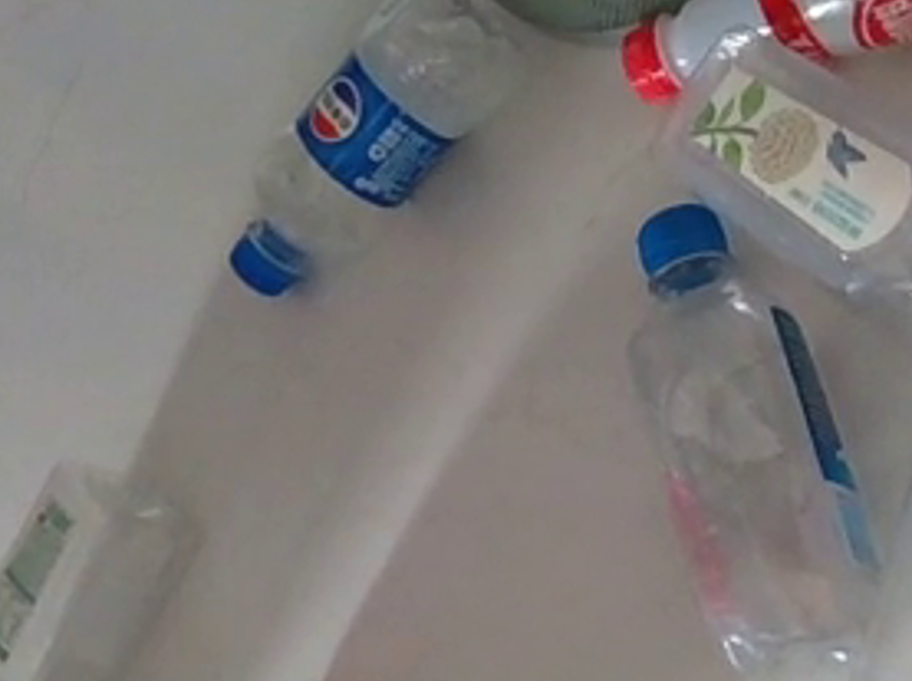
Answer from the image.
Getting the blue-capped bottle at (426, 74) to the red cap at (646, 64) means moving it which way on screen, right or left? right
Is the blue-capped bottle too wide to grasp if the fingers open to 10 cm? no
